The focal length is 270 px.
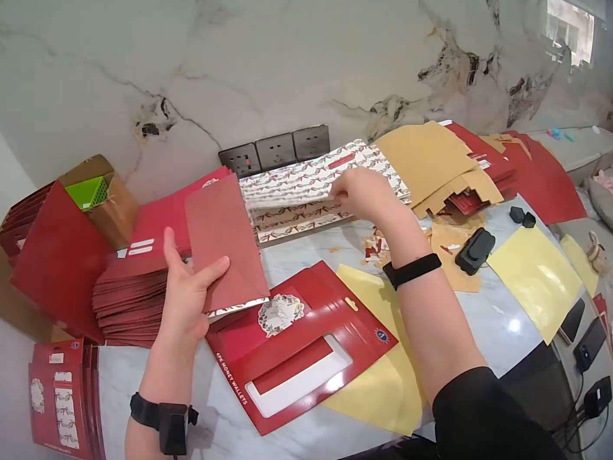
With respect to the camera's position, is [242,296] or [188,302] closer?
[188,302]

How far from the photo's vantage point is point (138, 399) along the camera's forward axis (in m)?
0.22

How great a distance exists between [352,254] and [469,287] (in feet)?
0.73

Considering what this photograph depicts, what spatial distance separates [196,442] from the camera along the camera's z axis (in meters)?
0.27

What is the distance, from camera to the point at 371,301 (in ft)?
1.33

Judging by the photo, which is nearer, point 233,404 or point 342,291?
point 233,404

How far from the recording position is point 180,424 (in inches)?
7.98

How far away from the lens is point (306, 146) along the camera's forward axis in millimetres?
604

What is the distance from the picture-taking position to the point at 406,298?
1.056 ft

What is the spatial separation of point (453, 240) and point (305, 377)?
35.7cm

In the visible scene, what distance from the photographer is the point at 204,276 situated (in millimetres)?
307

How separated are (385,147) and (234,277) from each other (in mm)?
470

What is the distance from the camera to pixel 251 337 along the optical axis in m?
0.37

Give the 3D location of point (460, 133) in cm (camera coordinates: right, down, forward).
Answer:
(41.5, -25.0, 59.3)

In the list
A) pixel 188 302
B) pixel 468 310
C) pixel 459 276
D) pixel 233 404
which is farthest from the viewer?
pixel 459 276

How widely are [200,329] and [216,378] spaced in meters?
0.11

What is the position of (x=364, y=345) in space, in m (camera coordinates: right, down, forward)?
(0.085, 0.166, 0.355)

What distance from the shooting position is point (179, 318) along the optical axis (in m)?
0.27

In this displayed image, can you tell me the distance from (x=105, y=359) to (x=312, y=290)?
401 millimetres

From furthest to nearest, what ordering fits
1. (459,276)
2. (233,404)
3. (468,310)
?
1. (459,276)
2. (468,310)
3. (233,404)

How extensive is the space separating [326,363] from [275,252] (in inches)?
8.64

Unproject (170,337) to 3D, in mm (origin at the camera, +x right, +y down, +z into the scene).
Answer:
(-153, 125, 262)
